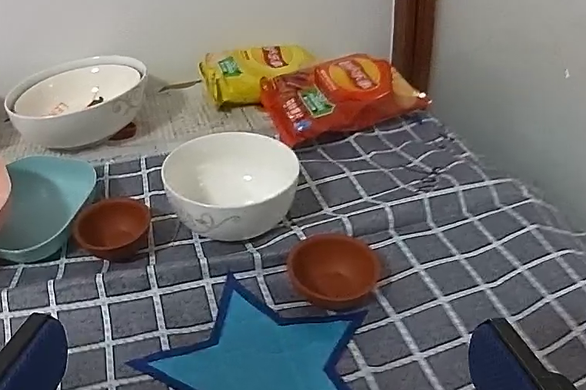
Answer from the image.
Input: is the white bowl thinner than 8 centimetres across
Answer in JSON.
Output: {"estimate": false}
Input: Estimate how far from the lens the white bowl is. Report lengths in centimetres. Answer in JSON.
Output: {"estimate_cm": 46.1}
Input: Camera distance of the blue star, in centimetres? Answer in JSON.
Output: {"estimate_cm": 30.9}
